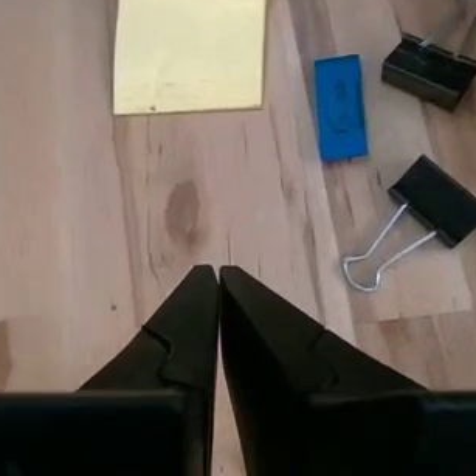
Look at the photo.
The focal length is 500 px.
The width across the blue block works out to 0.020 metres.
